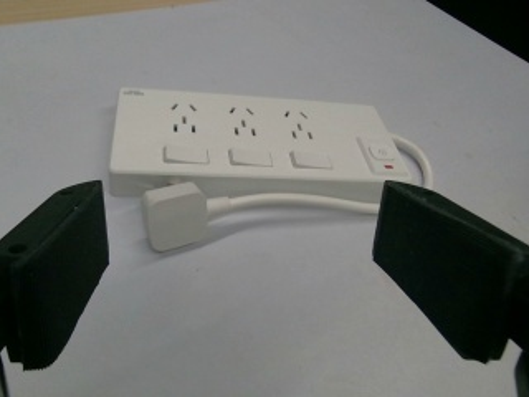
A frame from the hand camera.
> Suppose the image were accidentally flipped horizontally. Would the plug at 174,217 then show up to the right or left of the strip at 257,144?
right
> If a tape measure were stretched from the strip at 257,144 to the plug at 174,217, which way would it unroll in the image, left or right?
left
